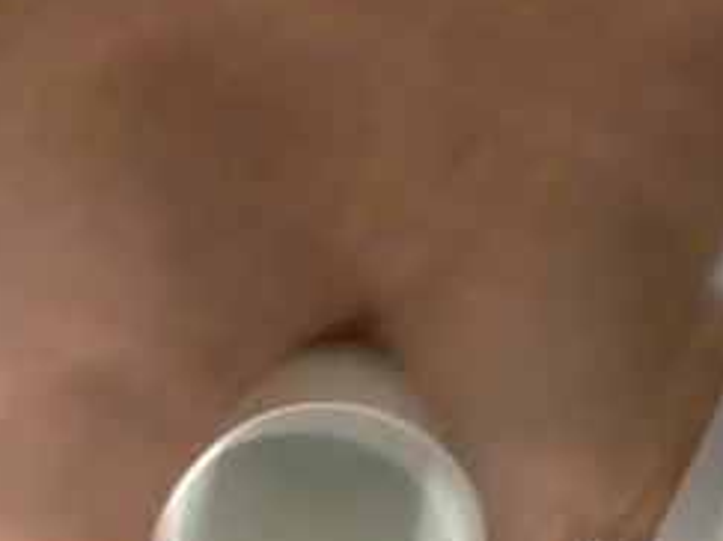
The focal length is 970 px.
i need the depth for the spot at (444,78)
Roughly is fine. 298 mm
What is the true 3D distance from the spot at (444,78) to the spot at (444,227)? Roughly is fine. 47 mm
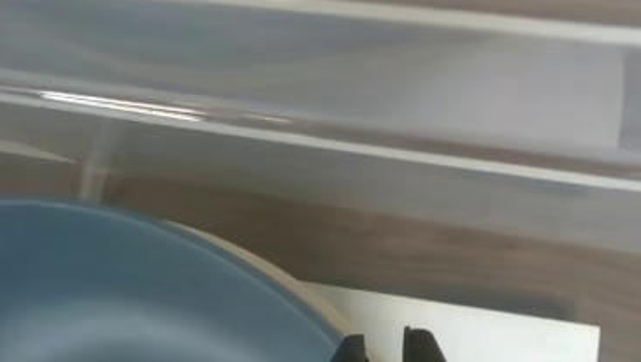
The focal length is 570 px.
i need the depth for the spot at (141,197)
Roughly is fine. 196 mm
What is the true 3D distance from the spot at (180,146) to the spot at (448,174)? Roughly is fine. 89 mm
